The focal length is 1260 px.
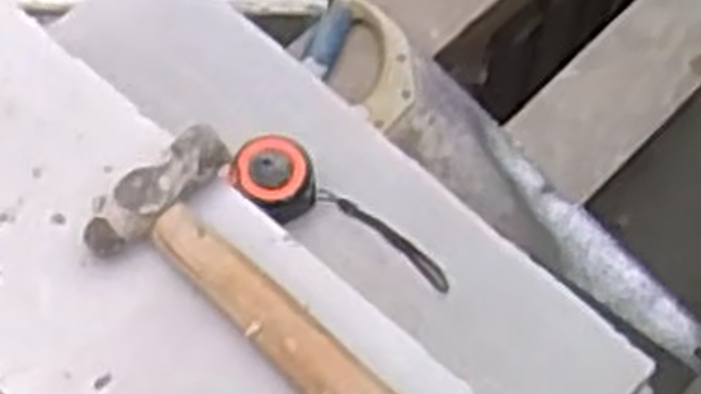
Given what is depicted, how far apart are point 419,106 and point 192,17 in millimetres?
248

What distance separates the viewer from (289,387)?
2.528 feet

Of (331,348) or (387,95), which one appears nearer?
(331,348)

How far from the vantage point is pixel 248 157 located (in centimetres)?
106.2

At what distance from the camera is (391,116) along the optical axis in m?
1.285

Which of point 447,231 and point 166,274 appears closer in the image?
point 166,274

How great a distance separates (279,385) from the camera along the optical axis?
0.773 metres

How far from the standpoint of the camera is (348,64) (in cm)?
133.3

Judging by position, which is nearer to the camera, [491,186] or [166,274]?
[166,274]

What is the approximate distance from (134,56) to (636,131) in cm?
51.3

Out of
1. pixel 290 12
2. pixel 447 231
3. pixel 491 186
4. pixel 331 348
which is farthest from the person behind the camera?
pixel 290 12

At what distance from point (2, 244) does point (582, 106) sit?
0.706 metres

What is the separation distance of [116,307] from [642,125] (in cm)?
69.3

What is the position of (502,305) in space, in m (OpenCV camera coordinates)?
(0.125, 0.090, 1.041)

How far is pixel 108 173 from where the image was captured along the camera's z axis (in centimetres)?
83.8

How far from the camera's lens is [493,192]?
1280 millimetres

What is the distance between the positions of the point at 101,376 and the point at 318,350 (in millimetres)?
140

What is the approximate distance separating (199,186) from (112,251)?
7.1 centimetres

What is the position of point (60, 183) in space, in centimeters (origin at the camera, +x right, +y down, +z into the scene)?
(-19.3, -0.9, 83.8)

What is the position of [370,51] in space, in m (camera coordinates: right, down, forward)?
(0.021, -0.153, 1.335)

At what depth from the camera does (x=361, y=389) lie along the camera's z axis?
2.460ft

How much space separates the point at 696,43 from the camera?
1358 mm

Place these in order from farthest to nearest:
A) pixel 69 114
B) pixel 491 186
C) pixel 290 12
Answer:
pixel 290 12 > pixel 491 186 > pixel 69 114
